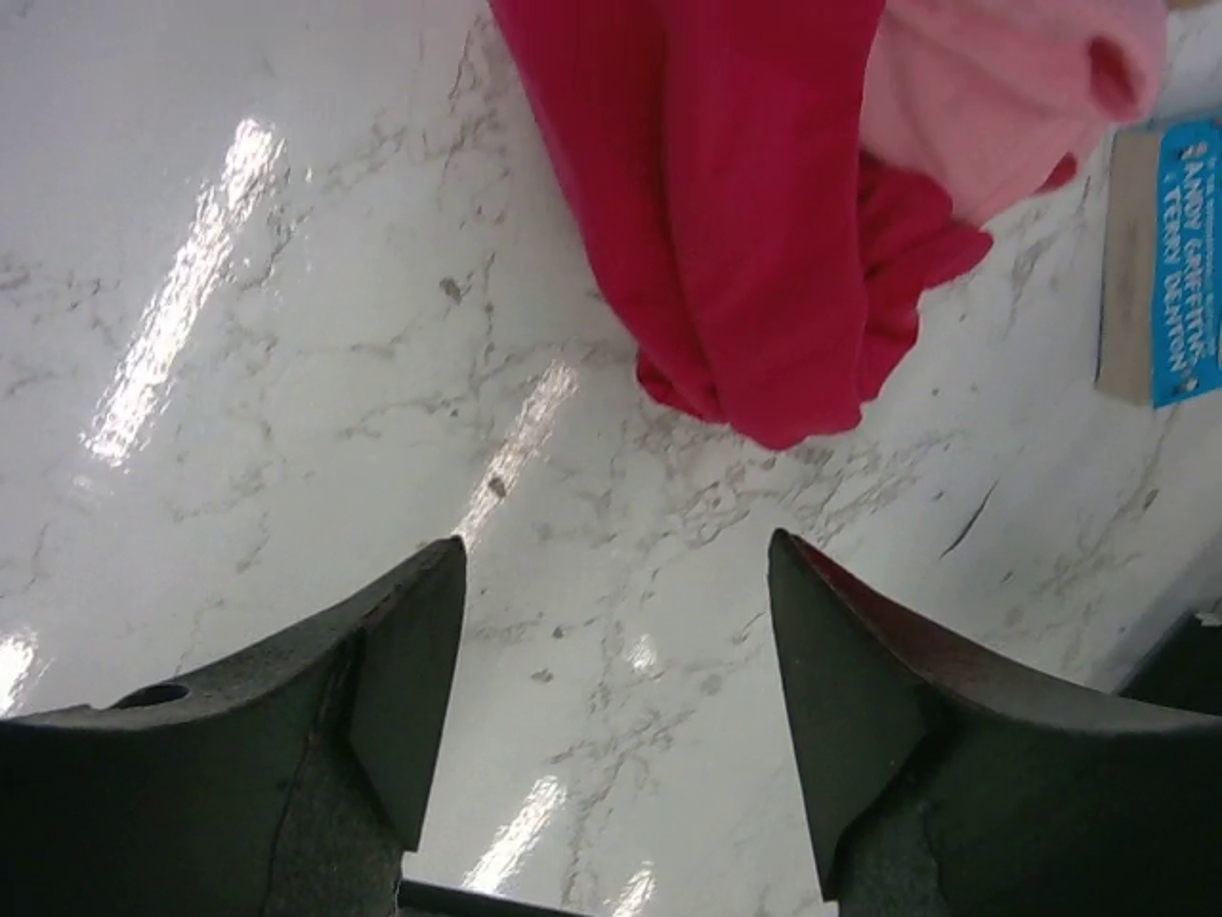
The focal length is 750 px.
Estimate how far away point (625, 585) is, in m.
0.358
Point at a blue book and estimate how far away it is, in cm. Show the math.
Pixel: (1158, 258)
Endpoints: (1158, 119), (1158, 407)
Size in the image = 407 − 119 = 288 px
Real size ≈ 13.3 cm
Distance = focal length × real size / size in the image = 750 × 13.3 / 288 = 34.6 cm
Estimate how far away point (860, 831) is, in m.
0.095
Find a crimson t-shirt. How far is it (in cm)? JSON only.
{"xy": [745, 228], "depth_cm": 24.4}
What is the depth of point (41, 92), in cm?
22.9
